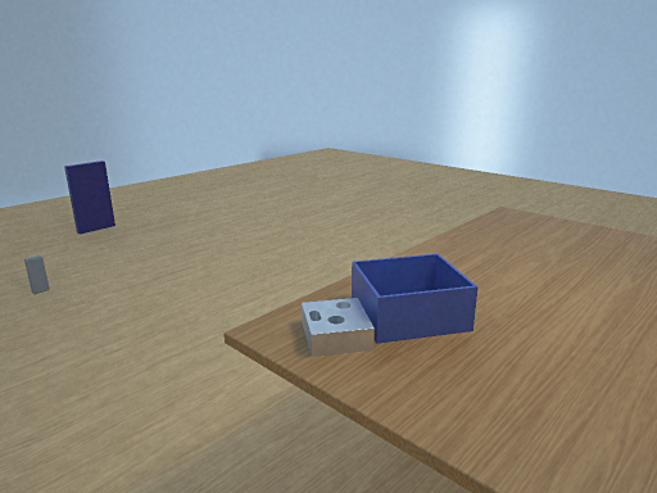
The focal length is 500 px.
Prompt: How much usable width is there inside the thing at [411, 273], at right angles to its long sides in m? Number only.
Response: 0.20

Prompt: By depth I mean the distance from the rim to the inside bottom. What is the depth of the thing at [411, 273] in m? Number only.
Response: 0.11

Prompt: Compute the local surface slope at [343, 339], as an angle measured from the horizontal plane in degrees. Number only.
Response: 90

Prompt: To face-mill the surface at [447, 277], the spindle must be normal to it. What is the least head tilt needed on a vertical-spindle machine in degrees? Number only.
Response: 90

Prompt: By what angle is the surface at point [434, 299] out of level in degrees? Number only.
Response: 90

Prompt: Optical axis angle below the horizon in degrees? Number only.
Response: 21

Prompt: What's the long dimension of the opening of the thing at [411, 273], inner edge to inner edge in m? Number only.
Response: 0.22

